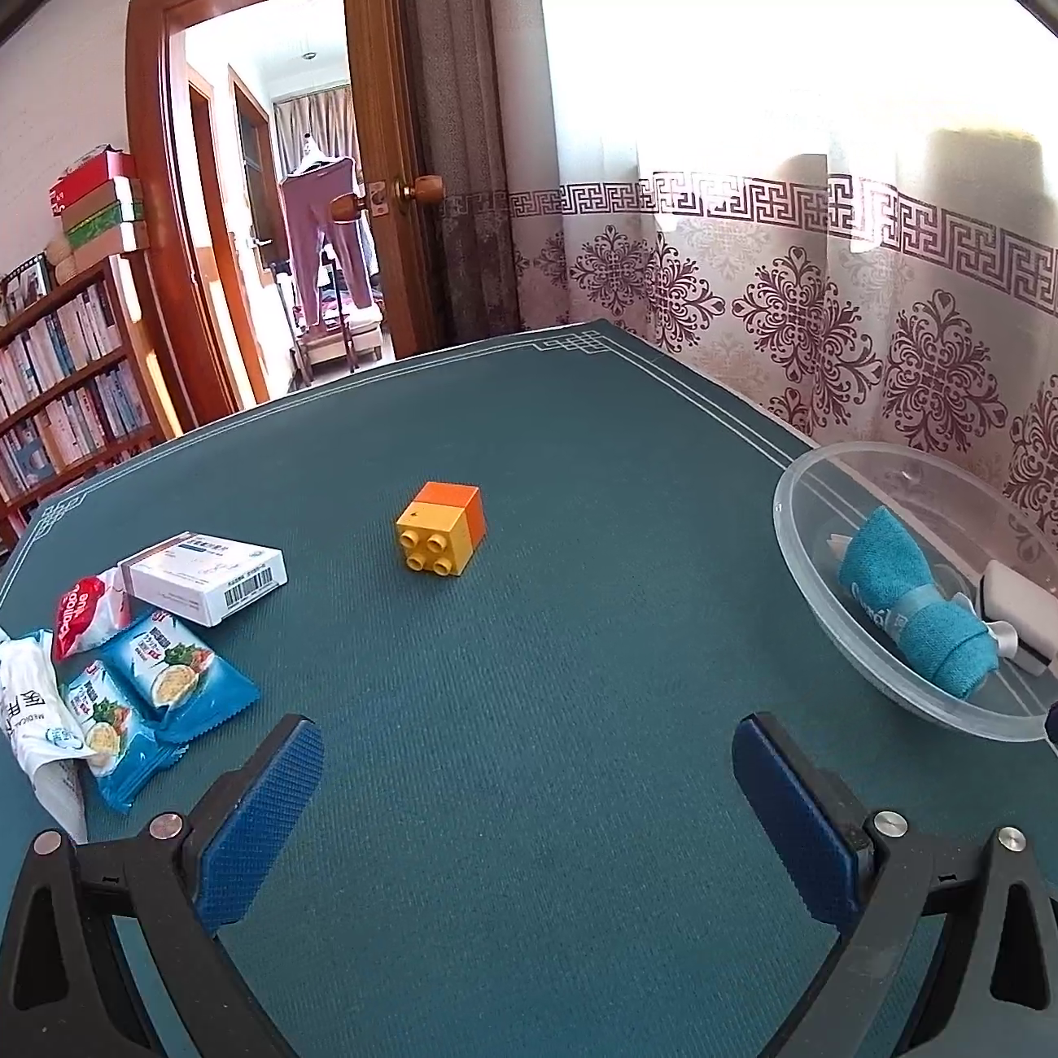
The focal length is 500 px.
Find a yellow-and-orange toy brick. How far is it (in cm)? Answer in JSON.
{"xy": [443, 526], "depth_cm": 24.5}
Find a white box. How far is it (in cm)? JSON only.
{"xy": [199, 578], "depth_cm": 22.7}
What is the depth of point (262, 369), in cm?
219.6
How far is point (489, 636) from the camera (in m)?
0.234
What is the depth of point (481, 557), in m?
0.275
